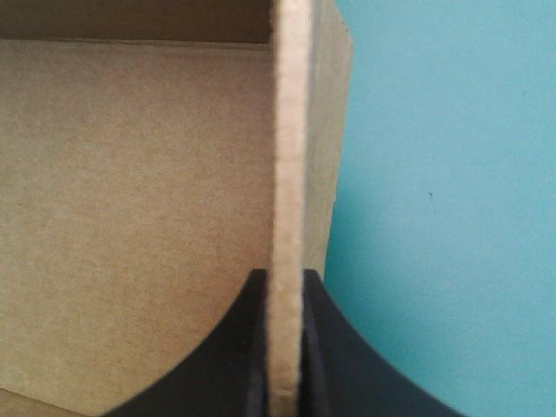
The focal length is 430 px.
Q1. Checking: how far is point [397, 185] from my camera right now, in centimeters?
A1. Somewhere near 26.8 cm.

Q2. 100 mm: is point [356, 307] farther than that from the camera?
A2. yes

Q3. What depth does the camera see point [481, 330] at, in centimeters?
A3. Approximately 23.7 cm.

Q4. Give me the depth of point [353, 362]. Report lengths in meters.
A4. Approximately 0.075 m.

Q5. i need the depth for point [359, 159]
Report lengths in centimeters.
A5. 27.9 cm.

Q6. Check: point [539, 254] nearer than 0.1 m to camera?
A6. no

